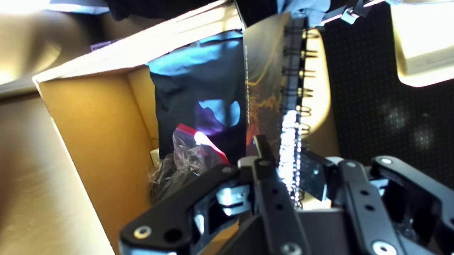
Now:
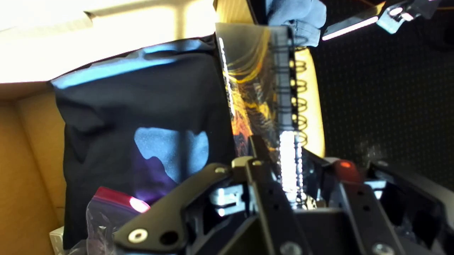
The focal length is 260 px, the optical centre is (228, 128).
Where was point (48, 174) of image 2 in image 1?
[147, 118]
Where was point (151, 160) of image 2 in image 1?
[206, 109]
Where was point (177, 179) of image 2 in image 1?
[223, 120]
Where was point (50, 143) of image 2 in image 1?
[147, 100]
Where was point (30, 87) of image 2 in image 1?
[137, 66]
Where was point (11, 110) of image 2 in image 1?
[126, 80]
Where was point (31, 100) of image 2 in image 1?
[135, 73]
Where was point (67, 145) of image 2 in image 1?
[157, 100]
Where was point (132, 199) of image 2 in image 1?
[196, 132]
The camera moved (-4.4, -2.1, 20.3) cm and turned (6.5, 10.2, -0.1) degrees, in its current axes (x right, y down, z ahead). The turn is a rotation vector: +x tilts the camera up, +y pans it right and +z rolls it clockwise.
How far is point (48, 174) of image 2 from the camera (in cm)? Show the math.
Same point in image 1: (147, 118)
Lens distortion: small
With the camera's turn undone = (147, 118) rotated by (-6.5, -10.2, 0.1) degrees = (92, 148)
Disparity in x = 92 − 48 = 44 px
Pixels from centre = 92 − 228 = -136 px
Depth = (focal length × move right − pixels from centre × move ahead) ÷ disparity = (260 × (-4.4) − (-136) × 20.3) ÷ 44 = (-1144 − (-2760.8)) ÷ 44 = 1616.8 ÷ 44 = 36.7 cm
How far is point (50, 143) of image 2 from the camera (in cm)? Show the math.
Same point in image 1: (147, 100)
Lens distortion: small
With the camera's turn undone = (147, 100) rotated by (-6.5, -10.2, 0.1) degrees = (93, 128)
Disparity in x = 93 − 50 = 43 px
Pixels from centre = 93 − 228 = -135 px
Depth = (focal length × move right − pixels from centre × move ahead) ÷ disparity = (260 × (-4.4) − (-135) × 20.3) ÷ 43 = (-1144 − (-2740.5)) ÷ 43 = 1596.5 ÷ 43 = 37.1 cm
